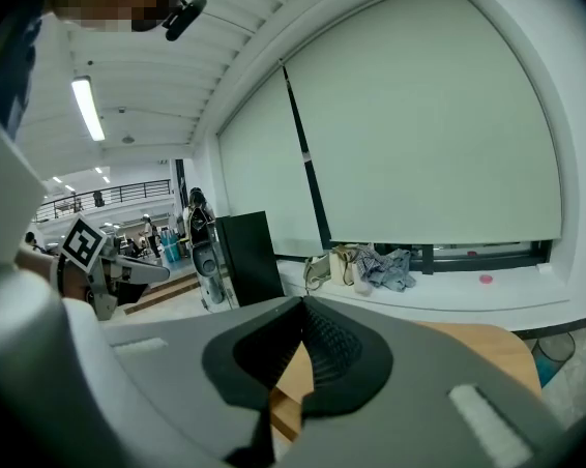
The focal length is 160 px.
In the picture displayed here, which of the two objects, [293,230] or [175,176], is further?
[175,176]

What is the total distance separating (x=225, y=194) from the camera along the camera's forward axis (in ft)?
8.048

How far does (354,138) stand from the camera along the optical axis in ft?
3.030

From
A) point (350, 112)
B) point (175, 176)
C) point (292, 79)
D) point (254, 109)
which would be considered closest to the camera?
point (350, 112)

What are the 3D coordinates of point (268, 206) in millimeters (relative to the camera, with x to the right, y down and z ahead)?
(-283, -315, 1769)

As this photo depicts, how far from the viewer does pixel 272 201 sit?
169.7cm

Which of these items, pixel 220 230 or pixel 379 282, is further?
pixel 220 230

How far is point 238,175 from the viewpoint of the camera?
2.074 metres

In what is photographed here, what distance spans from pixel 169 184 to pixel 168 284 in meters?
6.264

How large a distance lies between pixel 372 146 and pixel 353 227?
24.25 inches

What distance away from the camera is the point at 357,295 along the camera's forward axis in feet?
3.267

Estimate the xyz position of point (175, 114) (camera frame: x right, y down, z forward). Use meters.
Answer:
(-1.900, -1.812, 1.719)

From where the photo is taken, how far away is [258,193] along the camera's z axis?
6.052 ft

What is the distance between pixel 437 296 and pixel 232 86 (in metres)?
2.698

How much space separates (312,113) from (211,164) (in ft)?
6.357

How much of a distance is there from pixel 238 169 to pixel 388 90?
6.470ft

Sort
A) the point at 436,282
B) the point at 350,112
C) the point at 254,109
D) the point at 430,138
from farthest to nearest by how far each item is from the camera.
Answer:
the point at 254,109, the point at 350,112, the point at 436,282, the point at 430,138

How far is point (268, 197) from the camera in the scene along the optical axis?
1.725 m

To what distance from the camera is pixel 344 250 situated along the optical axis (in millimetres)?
1124

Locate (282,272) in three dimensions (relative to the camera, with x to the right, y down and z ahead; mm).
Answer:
(-116, 412, 1637)

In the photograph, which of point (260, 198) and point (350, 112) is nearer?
point (350, 112)

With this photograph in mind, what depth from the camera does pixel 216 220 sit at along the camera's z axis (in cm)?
99.0

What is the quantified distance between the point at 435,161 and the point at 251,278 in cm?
143.1
